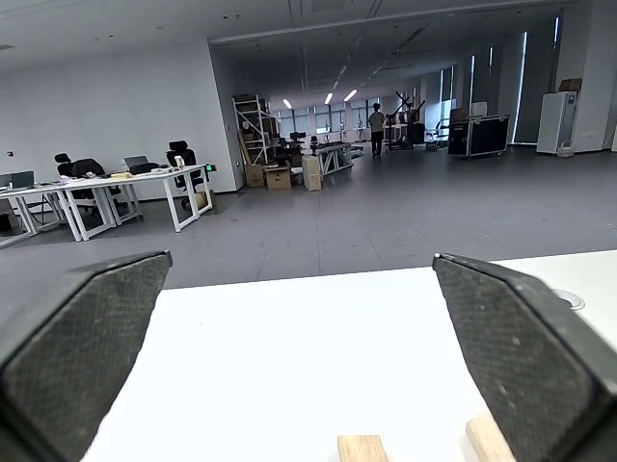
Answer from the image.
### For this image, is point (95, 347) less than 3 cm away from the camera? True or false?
false

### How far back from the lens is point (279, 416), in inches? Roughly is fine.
Somewhere near 12 in.

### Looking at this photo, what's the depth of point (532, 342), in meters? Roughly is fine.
Approximately 0.06 m.

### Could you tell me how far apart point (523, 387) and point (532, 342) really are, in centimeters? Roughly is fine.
Estimated: 1 cm.

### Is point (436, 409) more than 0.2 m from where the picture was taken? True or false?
true

